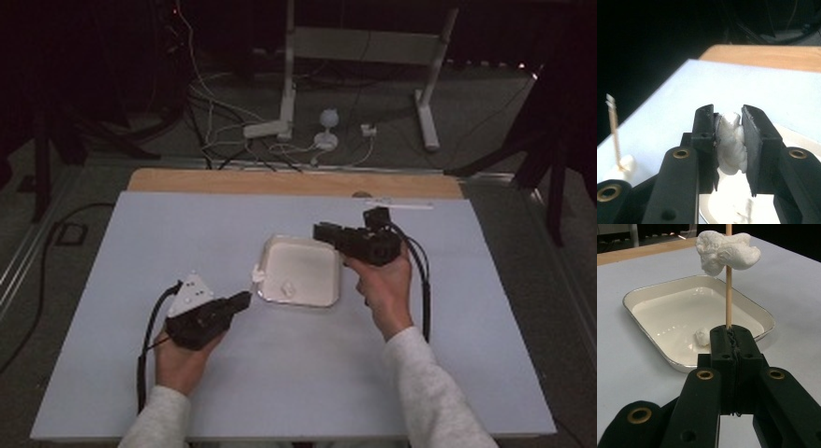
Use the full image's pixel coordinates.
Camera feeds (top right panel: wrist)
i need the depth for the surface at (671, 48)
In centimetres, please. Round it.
126

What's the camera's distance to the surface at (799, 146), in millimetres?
252

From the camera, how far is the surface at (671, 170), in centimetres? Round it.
6

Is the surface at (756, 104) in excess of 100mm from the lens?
yes

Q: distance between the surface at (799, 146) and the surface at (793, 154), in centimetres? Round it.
20

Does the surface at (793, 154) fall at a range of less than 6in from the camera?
yes

